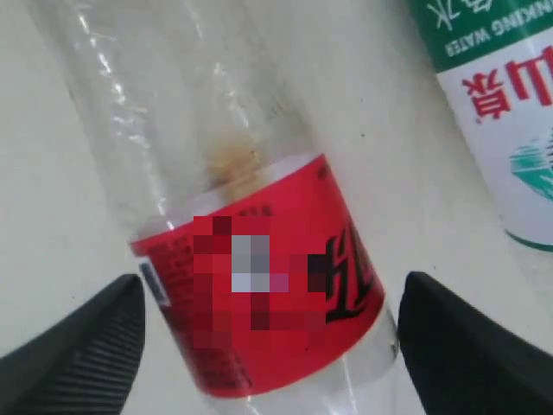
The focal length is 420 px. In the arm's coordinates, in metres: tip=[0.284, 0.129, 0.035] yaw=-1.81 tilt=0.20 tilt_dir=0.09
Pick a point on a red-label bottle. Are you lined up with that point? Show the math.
Red-label bottle: pixel (260, 302)
Going straight down, the gripper lands at: (273, 302)
Error right in the picture: about -0.002 m
Error up in the picture: about 0.009 m
Picture right, in the arm's axes = (cos(yaw), sin(yaw)) = (cos(-1.81), sin(-1.81)) = (-0.237, -0.972)
Picture up, in the arm's axes = (-sin(yaw), cos(yaw)) = (0.972, -0.237)
Move = error right * picture right + error up * picture up = -0.002 * (-0.237, -0.972) + 0.009 * (0.972, -0.237) = (0.009, 0.000) m
Target = tip + move = (0.284, 0.129) + (0.009, 0.000) = (0.293, 0.129) m
Length of the move = sqrt(0.009^2 + 0.000^2) = 0.009 m
Lined up (within 0.02 m)? 0.009 < 0.02, so yes
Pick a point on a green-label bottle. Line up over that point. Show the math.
Green-label bottle: pixel (501, 130)
Going straight down, the gripper lands at: (273, 302)
Error right in the picture: about 0.057 m
Error up in the picture: about 0.050 m
Picture right, in the arm's axes = (cos(yaw), sin(yaw)) = (cos(-1.81), sin(-1.81)) = (-0.237, -0.972)
Picture up, in the arm's axes = (-sin(yaw), cos(yaw)) = (0.972, -0.237)
Move = error right * picture right + error up * picture up = 0.057 * (-0.237, -0.972) + 0.050 * (0.972, -0.237) = (0.035, -0.067) m
Target = tip + move = (0.284, 0.129) + (0.035, -0.067) = (0.319, 0.062) m
Length of the move = sqrt(0.035^2 + (-0.067)^2) = 0.076 m
Lined up before the move (within 0.02 m)? 0.076 >= 0.02, so no
